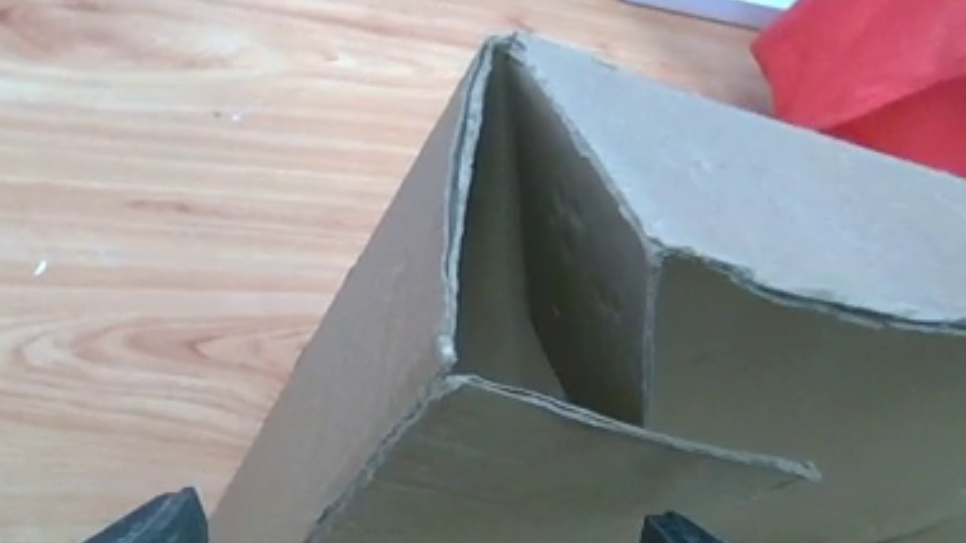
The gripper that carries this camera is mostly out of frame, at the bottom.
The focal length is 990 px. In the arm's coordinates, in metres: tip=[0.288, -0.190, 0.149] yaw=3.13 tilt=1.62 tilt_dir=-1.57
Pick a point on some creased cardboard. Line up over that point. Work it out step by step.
Creased cardboard: pixel (495, 417)
Where the gripper would land: (418, 525)
Error right in the picture ≈ 0.000 m
Error up in the picture ≈ 0.000 m
Picture right, in the arm's axes = (cos(yaw), sin(yaw)) = (cos(3.13), sin(3.13)) = (-1.000, 0.012)
Picture up, in the arm's axes = (-sin(yaw), cos(yaw)) = (-0.012, -1.000)
Move = error right · picture right + error up · picture up = 0.000 · (-1.000, 0.012) + 0.000 · (-0.012, -1.000) = (0.000, 0.000) m
Goal = tip + move = (0.288, -0.190) + (0.000, 0.000) = (0.288, -0.190) m
Distance to move = √(0.000² + 0.000²) = 0.000 m
Lined up before moving (within 0.02 m)? 0.000 < 0.02, so yes
